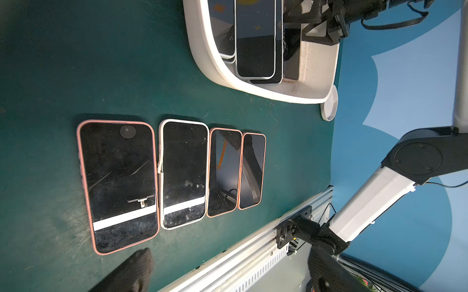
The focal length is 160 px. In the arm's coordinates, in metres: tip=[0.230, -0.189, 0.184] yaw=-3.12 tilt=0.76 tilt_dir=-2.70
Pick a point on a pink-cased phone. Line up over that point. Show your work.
Pink-cased phone: pixel (83, 123)
Where the gripper would land: (150, 177)
Offset right in the image ≈ -0.058 m
Offset up in the image ≈ 0.068 m
Image right, in the arm's axes = (cos(yaw), sin(yaw)) = (cos(-3.12), sin(-3.12)) = (-1.000, -0.022)
Image up, in the arm's axes = (-sin(yaw), cos(yaw)) = (0.022, -1.000)
Move = offset right × image right + offset up × image up = -0.058 × (-1.000, -0.022) + 0.068 × (0.022, -1.000) = (0.059, -0.067) m
New position = tip + move = (0.230, -0.189) + (0.059, -0.067) = (0.289, -0.256) m
Distance to move = √(0.059² + (-0.067)²) = 0.089 m
Lined up already (within 0.02 m)? 0.089 ≥ 0.02, so no
